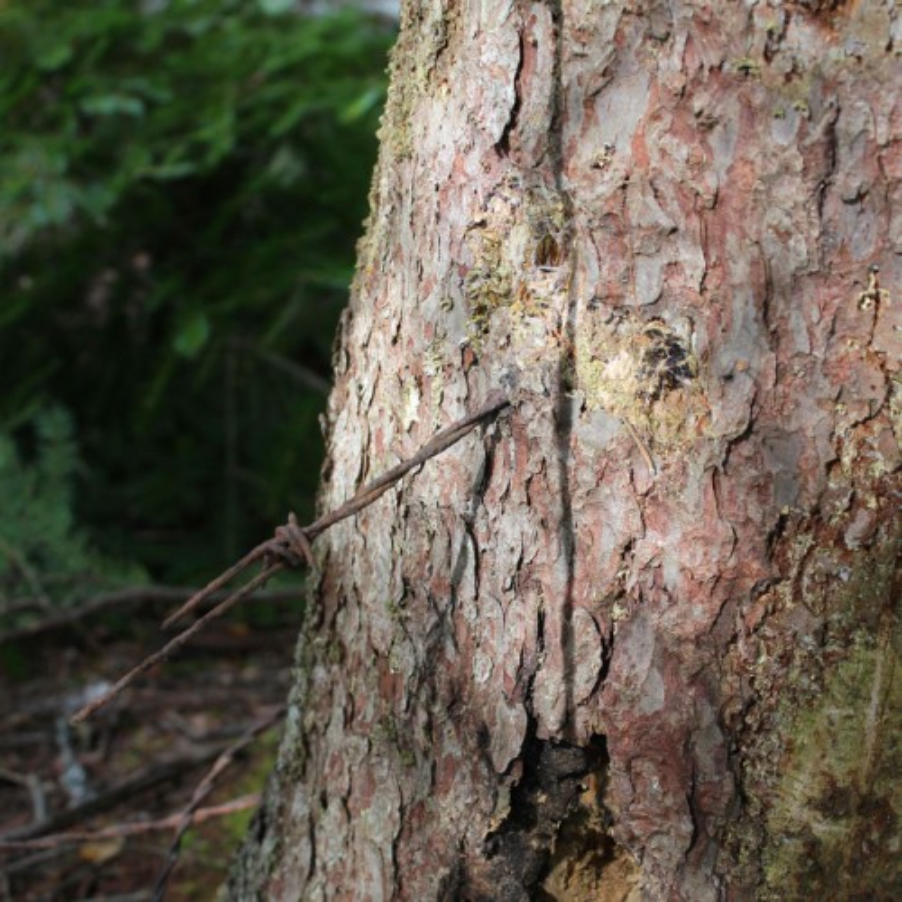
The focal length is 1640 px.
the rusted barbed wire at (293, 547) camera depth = 61.3 cm
